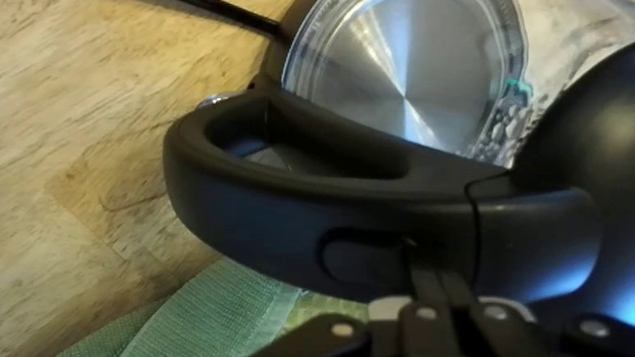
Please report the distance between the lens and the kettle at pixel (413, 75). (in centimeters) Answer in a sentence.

The kettle at pixel (413, 75) appears at a camera distance of 31.7 centimeters.

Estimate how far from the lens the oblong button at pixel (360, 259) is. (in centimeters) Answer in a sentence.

The distance from the camera to the oblong button at pixel (360, 259) is 18.3 centimeters.

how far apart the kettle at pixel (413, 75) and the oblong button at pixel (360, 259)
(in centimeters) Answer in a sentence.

The real-world distance between the kettle at pixel (413, 75) and the oblong button at pixel (360, 259) is approximately 15.9 centimeters.

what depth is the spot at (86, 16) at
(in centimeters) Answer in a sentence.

Relative to the camera, the spot at (86, 16) sits at a depth of 30.3 centimeters.

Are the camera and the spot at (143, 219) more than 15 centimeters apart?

yep

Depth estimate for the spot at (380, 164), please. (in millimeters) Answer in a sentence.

The camera sees the spot at (380, 164) at a depth of 218 millimeters.

